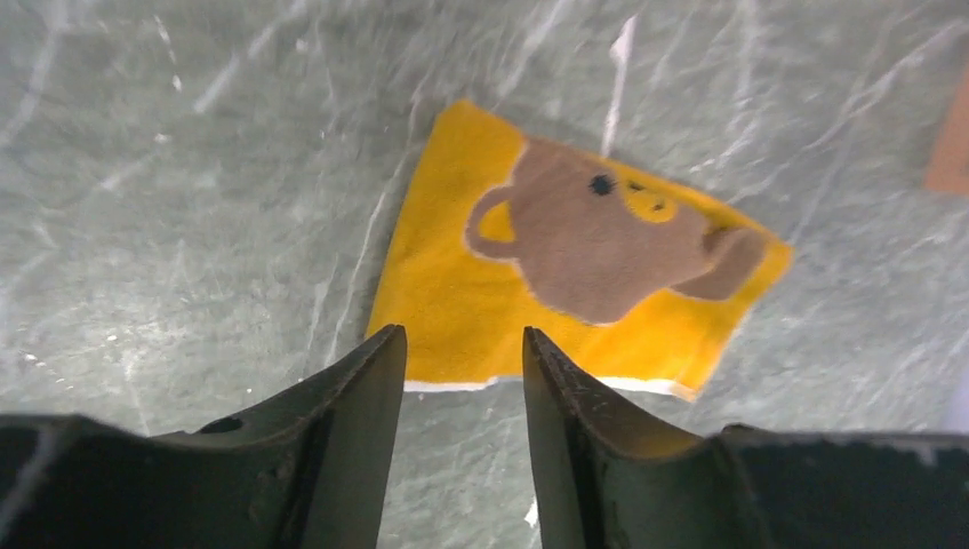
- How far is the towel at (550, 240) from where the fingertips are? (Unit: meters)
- about 0.106m
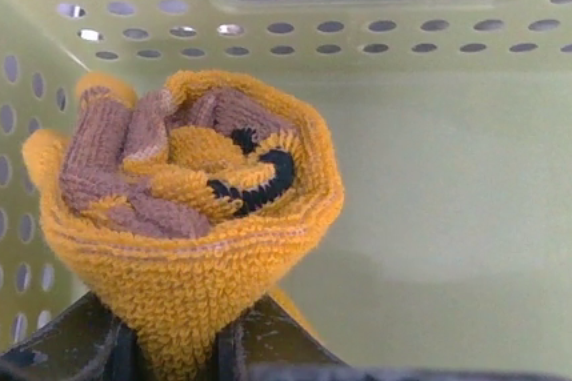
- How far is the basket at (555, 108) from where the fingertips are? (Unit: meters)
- about 0.125m
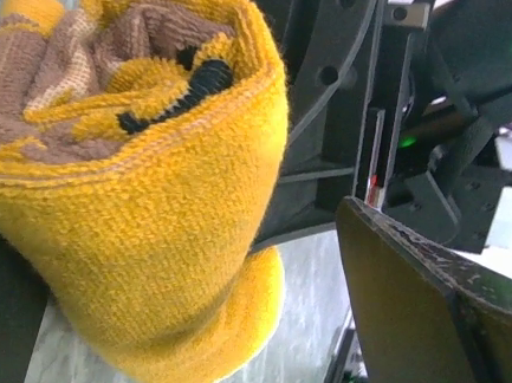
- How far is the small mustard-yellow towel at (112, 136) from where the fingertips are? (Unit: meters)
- about 0.054m
